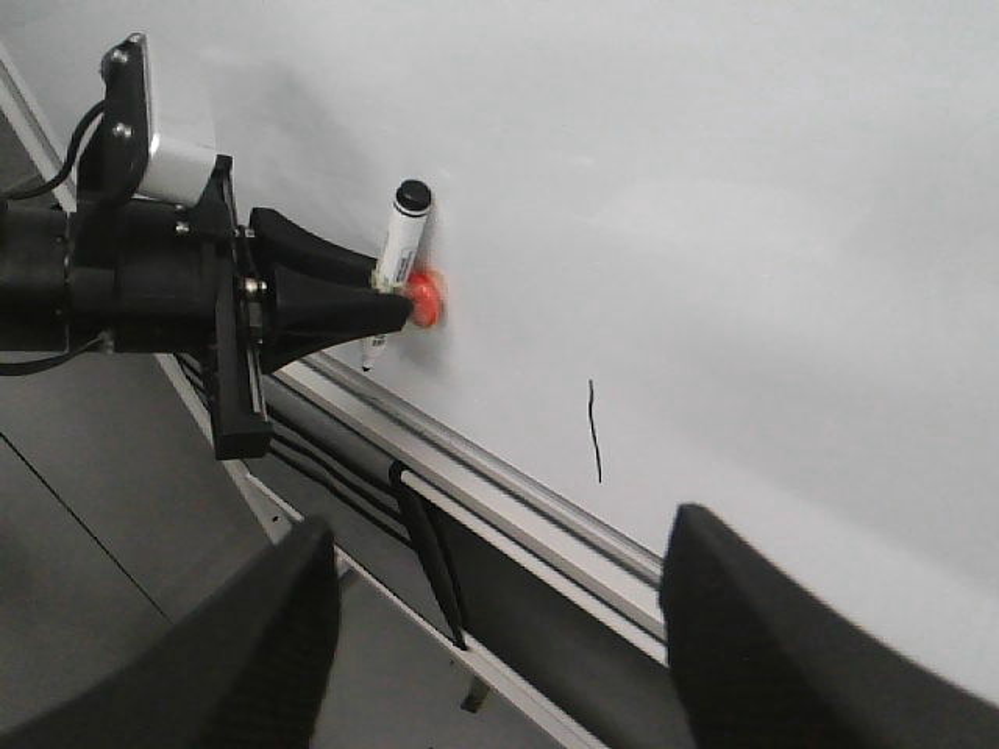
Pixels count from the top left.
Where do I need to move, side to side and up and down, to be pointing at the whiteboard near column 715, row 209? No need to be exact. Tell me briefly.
Go 6 cm right and 3 cm up.
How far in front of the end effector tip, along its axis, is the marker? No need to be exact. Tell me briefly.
Roughly 23 cm.
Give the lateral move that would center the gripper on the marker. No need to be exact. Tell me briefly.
For the marker: 4 cm left.
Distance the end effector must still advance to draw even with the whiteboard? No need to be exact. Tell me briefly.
Estimated 13 cm.
